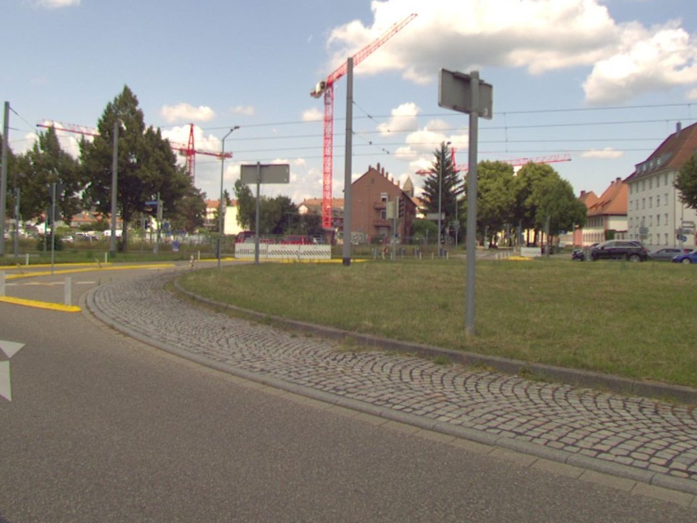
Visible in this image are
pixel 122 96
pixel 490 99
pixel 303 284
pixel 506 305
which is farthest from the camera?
pixel 122 96

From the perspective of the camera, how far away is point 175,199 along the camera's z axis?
61720 mm

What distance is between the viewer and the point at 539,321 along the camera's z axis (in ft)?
32.2

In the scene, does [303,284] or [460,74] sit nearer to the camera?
[460,74]

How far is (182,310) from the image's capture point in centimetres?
1197

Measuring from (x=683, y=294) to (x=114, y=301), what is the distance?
10976 millimetres

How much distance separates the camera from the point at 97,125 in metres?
60.5

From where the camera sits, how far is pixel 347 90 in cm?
2814

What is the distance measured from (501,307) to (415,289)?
11.3ft

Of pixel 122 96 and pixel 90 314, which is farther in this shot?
pixel 122 96

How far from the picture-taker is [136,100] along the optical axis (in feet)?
201

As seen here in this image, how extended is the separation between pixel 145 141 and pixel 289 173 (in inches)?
1571

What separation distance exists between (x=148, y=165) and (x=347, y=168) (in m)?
36.2

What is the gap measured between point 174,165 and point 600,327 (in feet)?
189

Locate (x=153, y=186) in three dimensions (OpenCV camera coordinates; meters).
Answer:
(-17.18, -6.39, 58.51)

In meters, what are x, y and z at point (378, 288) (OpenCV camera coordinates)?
(0.62, 0.54, 14.70)

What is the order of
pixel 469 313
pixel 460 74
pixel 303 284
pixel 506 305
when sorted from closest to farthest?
pixel 460 74, pixel 469 313, pixel 506 305, pixel 303 284

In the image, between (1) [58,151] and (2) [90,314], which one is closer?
(2) [90,314]

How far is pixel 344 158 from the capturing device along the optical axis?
28.3m

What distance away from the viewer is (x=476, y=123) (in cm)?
844

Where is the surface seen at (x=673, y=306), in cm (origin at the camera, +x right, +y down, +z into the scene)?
(527, 69, 1161)

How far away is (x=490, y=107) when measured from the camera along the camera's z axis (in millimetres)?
8972

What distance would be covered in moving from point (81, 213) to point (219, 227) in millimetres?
16983
